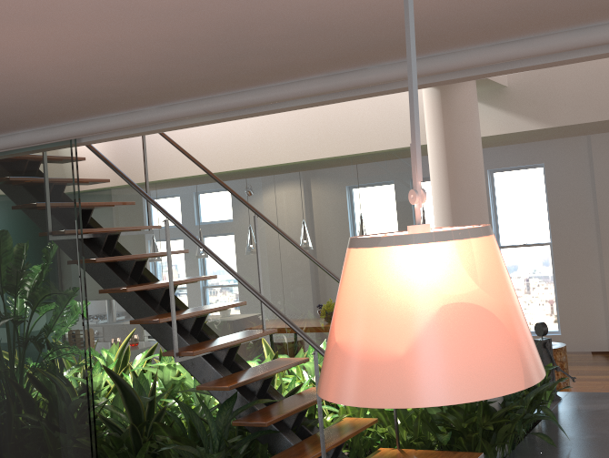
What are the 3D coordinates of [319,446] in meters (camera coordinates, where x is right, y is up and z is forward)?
(0.08, -1.05, 3.96)

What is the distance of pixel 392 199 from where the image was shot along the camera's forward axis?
19.4ft

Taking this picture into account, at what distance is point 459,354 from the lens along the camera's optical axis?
43.9 inches

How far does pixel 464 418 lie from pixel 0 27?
314cm

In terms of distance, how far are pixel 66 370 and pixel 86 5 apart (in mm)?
2487

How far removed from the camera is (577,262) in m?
9.68

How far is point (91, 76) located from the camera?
9.65 ft

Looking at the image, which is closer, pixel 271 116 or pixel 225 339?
pixel 225 339

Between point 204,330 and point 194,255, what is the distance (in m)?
2.32

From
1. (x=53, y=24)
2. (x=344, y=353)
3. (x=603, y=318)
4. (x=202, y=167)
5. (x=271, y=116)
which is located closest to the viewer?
(x=344, y=353)

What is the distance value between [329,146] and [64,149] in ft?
7.68

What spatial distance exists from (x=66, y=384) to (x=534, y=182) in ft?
23.9

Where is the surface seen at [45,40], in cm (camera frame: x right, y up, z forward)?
(-76, 56, 241)

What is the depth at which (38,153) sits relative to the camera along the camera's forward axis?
13.8 feet

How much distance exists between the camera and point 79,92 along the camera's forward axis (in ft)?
10.6

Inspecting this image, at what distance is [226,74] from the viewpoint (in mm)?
3080

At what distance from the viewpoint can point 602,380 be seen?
8.00 meters

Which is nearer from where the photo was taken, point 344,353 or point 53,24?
point 344,353

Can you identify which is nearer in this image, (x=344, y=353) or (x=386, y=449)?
(x=344, y=353)

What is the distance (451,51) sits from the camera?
2959 mm

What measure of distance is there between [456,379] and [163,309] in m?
3.60

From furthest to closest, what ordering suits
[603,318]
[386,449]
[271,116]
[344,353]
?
[603,318], [271,116], [386,449], [344,353]

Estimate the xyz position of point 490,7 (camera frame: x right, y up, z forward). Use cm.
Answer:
(56, 67, 238)
